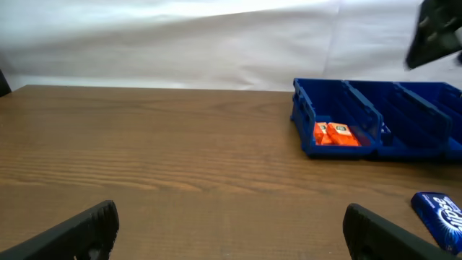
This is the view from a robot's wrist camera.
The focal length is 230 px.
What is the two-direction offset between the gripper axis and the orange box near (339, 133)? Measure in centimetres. The sideways and vertical offset from the gripper's axis to the orange box near (339, 133) is 16.8 centimetres right and 10.0 centimetres down.
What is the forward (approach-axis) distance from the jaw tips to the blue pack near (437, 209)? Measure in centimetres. Approx. 14.3 centimetres.
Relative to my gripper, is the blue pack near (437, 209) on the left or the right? Going by the photo, right.
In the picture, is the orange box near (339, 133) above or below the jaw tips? In the picture, the orange box near (339, 133) is above the jaw tips.
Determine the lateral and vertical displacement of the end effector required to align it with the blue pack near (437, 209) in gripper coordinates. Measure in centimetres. The sideways and vertical offset from the gripper's axis to the blue pack near (437, 209) is 23.4 centimetres right and 12.6 centimetres down.
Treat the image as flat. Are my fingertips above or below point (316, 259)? In the image, the fingertips are above point (316, 259).
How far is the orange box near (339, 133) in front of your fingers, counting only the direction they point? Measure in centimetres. Roughly 28.0 centimetres ahead of the tips.
